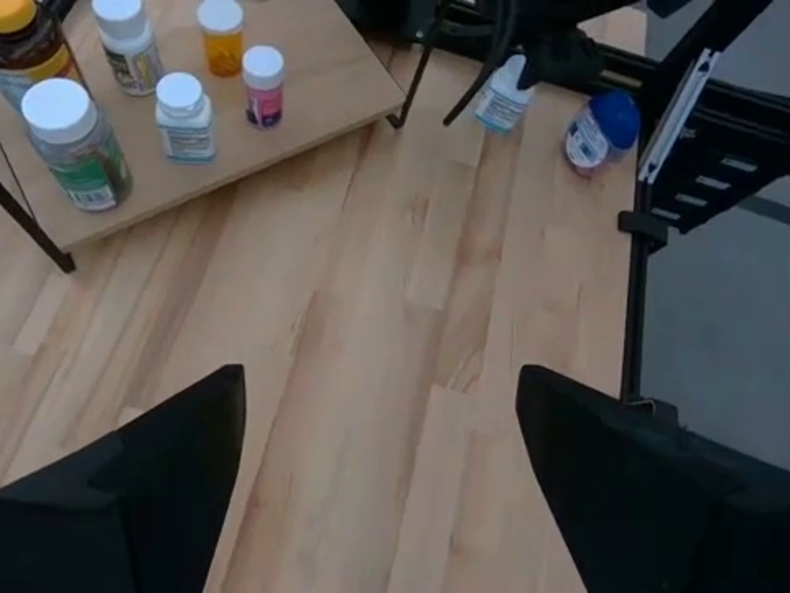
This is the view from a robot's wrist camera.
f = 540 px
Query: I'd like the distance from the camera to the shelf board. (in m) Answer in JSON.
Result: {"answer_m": 0.590}
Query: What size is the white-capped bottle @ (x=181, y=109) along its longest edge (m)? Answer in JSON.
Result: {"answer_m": 0.086}
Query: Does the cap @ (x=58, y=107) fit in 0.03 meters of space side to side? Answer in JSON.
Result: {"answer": false}
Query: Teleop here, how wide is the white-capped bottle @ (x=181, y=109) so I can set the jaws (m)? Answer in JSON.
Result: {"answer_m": 0.048}
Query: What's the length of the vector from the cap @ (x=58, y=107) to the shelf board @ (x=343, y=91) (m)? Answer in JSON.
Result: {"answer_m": 0.299}
